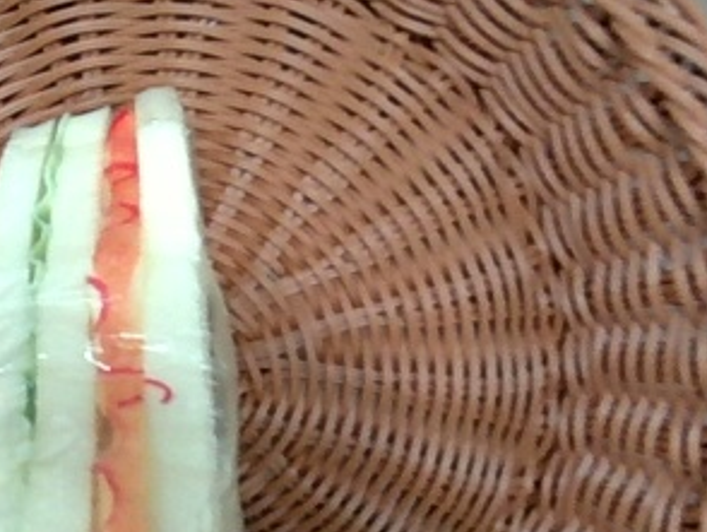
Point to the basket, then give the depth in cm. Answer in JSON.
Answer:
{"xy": [501, 266], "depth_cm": 26.4}

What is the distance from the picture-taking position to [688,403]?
0.786 ft

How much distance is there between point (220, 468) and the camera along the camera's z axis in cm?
18.0

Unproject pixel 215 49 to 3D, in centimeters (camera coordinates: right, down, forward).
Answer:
(-3.8, -5.7, 25.2)

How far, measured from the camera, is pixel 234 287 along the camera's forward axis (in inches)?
10.00

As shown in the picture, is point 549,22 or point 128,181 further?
point 549,22

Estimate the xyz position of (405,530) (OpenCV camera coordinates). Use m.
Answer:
(0.014, 0.076, 0.266)

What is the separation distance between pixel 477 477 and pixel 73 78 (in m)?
0.156

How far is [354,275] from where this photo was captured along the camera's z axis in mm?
260

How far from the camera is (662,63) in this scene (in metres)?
0.219

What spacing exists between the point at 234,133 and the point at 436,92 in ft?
0.179

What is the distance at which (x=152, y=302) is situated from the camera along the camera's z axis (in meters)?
0.191

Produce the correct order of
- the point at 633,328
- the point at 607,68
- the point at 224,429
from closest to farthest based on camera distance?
the point at 224,429, the point at 607,68, the point at 633,328

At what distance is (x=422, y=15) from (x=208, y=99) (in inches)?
2.31

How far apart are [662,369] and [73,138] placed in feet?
0.512

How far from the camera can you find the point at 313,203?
0.845 feet

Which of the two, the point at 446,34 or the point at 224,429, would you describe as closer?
the point at 224,429

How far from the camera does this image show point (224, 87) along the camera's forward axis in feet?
0.831

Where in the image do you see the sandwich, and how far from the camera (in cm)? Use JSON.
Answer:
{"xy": [92, 482], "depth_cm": 16.4}
